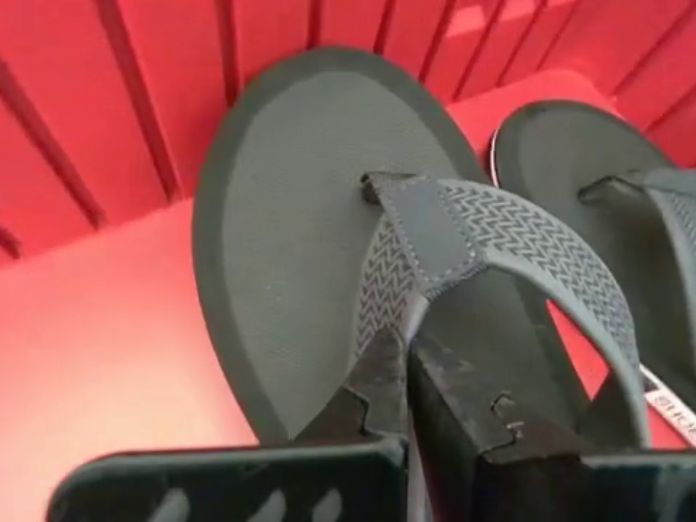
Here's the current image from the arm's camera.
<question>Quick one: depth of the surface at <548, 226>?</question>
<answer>The camera is 0.117 meters from the surface at <548, 226>.</answer>
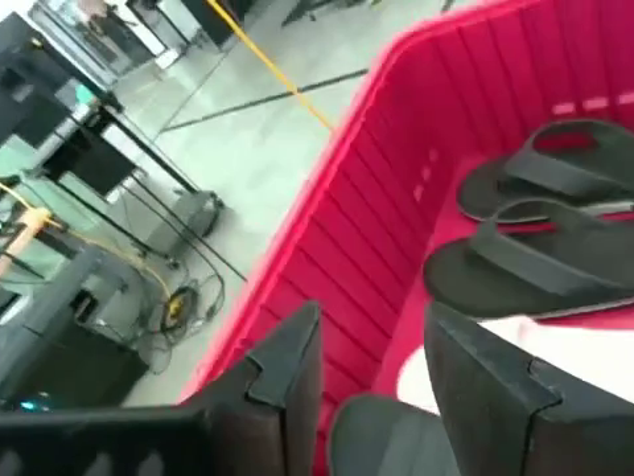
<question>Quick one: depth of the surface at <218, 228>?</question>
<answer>The camera is 2.689 meters from the surface at <218, 228>.</answer>
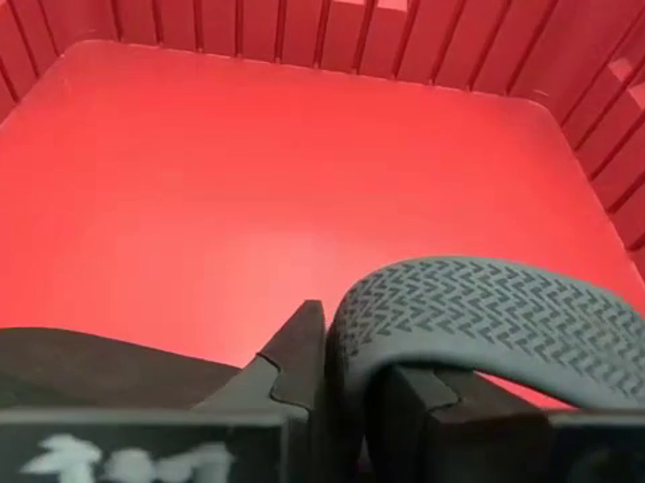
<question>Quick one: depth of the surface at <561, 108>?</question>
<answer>The camera is 0.334 meters from the surface at <561, 108>.</answer>
